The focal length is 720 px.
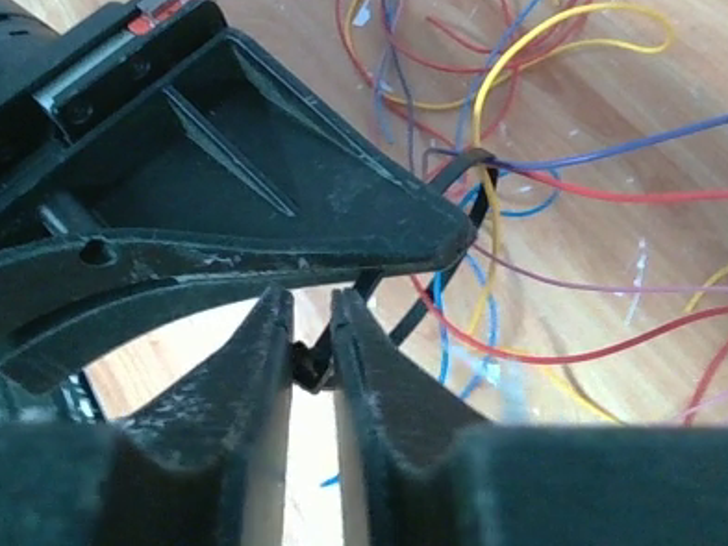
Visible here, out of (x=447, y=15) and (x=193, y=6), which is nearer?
(x=193, y=6)

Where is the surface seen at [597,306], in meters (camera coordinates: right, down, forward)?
(0.087, 0.012, 0.278)

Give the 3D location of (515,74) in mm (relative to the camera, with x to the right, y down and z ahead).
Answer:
(65, -85, 306)

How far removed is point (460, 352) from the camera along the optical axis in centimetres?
29.6

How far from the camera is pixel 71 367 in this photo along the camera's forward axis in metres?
0.19

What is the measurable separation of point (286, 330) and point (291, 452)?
212mm

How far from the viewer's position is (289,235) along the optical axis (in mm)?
158

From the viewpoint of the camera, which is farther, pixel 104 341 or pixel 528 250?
pixel 528 250

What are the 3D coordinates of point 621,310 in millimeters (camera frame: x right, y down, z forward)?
(95, 13, 275)

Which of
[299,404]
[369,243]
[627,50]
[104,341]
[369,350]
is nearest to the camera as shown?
[369,350]

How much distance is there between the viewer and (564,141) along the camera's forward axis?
294 mm

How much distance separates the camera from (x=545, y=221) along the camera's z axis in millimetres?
291

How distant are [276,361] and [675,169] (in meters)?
0.22

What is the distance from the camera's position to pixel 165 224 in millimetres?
163

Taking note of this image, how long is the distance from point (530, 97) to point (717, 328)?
11.5 cm

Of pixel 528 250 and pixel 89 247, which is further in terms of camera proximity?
pixel 528 250

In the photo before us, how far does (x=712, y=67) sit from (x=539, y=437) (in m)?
0.28

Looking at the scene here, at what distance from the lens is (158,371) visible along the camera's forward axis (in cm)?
35.4

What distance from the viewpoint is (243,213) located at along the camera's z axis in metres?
0.16

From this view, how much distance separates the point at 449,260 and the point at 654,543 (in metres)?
0.12

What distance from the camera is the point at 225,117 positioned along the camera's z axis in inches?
6.91

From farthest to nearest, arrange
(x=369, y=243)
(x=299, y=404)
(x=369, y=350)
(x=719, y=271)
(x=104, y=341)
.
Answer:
(x=299, y=404)
(x=719, y=271)
(x=104, y=341)
(x=369, y=243)
(x=369, y=350)

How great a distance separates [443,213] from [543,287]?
14.3cm
